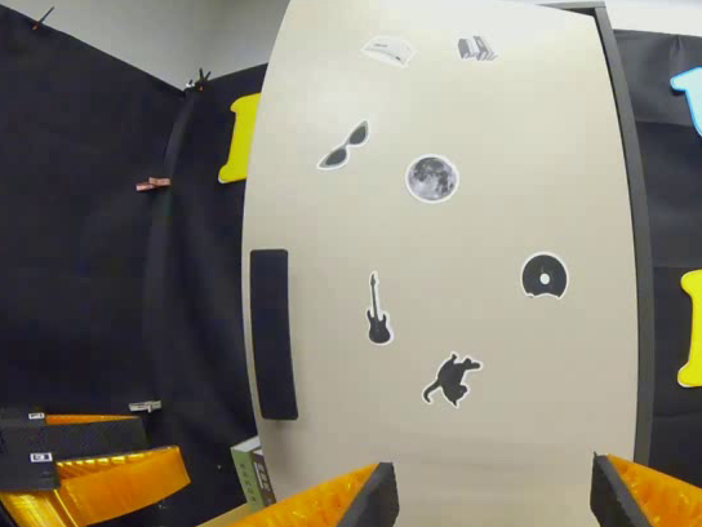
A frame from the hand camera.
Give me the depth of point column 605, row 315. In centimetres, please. About 31.1 centimetres from the camera.
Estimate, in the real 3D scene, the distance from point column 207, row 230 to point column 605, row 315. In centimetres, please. Roughly 100.3 centimetres in a straight line.
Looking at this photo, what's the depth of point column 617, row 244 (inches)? 12.5 inches, roughly.
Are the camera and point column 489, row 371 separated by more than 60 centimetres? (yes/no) No.
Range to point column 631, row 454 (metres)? Point column 631, row 454 sits about 0.292 metres away.
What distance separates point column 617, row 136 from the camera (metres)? Looks like 0.328 metres.
